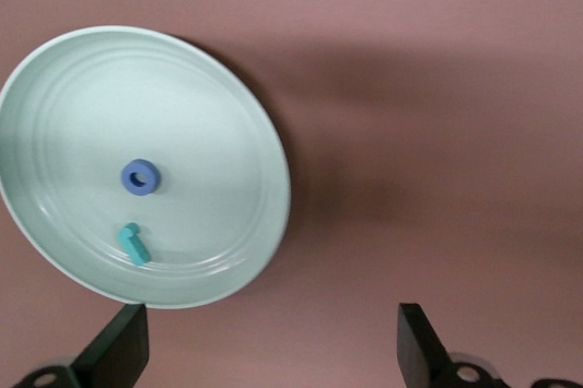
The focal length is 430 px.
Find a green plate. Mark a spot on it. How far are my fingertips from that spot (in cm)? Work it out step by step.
Where the fingertips would meet: pixel (274, 312), depth ≈ 16.4 cm
Green plate: pixel (226, 94), depth ≈ 26.5 cm
Forward = object depth − fingertip depth = 26.5 − 16.4 = 10.1 cm
Right of the fingertips ≈ -3.6 cm
Down from the fingertips ≈ -9.8 cm
Distance = √(forward² + right² + down²) = √(10.1² + (-3.6)² + (-9.8)²) = 14.5 cm
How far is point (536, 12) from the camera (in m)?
0.238
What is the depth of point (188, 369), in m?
0.363
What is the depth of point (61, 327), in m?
0.360
